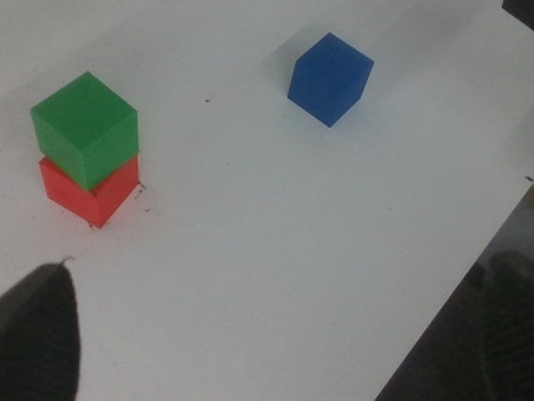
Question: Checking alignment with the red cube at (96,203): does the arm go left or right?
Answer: Left.

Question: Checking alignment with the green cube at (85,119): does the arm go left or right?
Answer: Left.

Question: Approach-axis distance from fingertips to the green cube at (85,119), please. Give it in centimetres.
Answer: 30.6 cm.

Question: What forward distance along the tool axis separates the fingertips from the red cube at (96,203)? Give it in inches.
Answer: 12.7 in.

